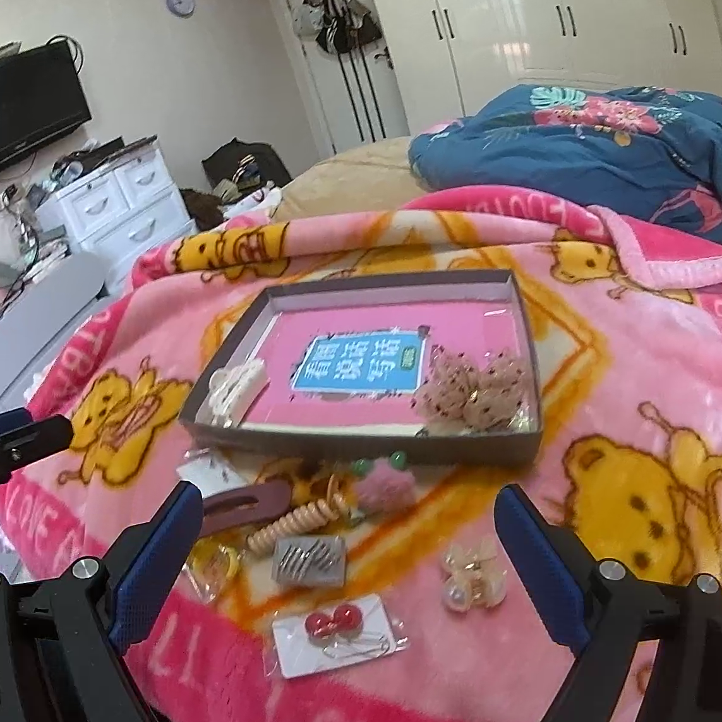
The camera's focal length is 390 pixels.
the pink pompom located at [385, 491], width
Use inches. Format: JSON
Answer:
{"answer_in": 1.6}
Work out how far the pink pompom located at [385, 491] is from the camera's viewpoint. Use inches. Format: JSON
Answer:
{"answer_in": 9.6}
